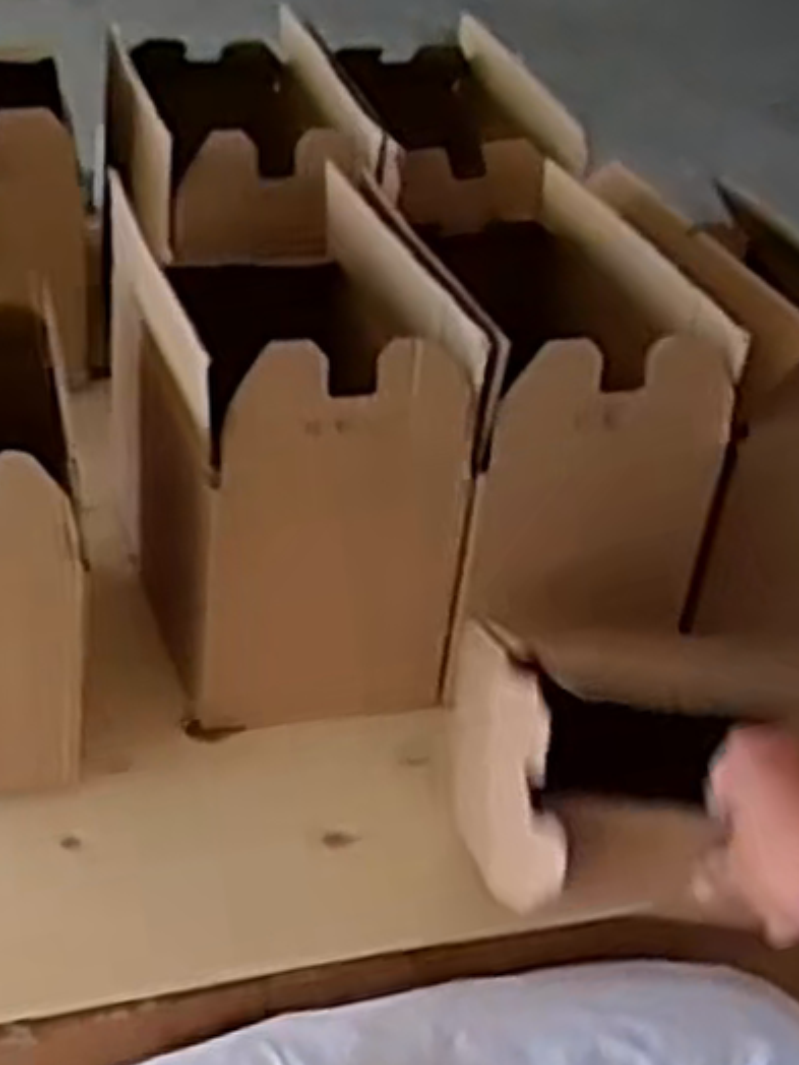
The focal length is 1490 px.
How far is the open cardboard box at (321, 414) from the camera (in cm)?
81.6
